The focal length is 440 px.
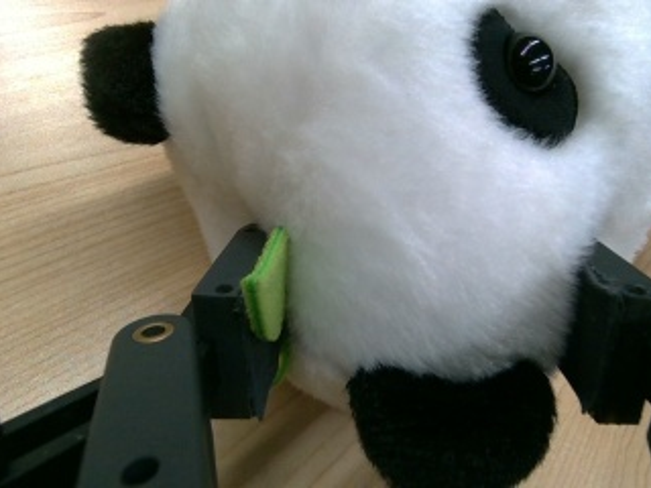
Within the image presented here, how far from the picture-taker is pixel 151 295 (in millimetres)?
131

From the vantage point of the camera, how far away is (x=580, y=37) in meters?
0.081

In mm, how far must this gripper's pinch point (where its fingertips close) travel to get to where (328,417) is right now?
46

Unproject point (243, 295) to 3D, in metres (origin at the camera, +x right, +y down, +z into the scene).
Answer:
(-0.013, 0.008, 0.073)

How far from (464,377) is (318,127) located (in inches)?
2.29

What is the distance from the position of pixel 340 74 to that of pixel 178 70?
46 millimetres

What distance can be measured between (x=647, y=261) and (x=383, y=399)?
7.37 inches

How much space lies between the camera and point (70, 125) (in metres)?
0.157

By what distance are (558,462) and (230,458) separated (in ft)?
0.329

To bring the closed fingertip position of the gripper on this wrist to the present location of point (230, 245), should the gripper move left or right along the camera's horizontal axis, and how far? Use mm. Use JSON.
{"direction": "left", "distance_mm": 38}

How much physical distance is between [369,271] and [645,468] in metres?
0.132

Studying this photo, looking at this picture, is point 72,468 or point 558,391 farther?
point 558,391

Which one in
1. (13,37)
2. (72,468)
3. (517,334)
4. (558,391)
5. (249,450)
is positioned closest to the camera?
(72,468)

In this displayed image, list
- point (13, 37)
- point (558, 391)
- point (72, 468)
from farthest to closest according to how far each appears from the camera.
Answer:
point (13, 37), point (558, 391), point (72, 468)

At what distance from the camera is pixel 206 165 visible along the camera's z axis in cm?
11.5

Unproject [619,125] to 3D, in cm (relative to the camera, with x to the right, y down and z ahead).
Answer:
(5.9, -2.4, 8.4)

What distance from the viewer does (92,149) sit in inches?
6.05

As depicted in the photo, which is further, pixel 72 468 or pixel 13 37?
pixel 13 37

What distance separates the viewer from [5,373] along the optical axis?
0.111m

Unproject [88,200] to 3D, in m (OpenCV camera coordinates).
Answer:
(-0.073, -0.014, 0.143)

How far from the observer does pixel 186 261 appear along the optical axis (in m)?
0.140

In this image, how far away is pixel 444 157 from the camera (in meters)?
0.081

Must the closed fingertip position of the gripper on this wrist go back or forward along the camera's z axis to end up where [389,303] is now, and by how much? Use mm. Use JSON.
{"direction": "back", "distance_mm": 25}

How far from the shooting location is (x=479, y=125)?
0.265 ft

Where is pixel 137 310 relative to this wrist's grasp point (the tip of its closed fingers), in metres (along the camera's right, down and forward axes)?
(-0.071, 0.011, 0.015)

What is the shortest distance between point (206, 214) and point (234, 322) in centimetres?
6.0

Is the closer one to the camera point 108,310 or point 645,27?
point 645,27
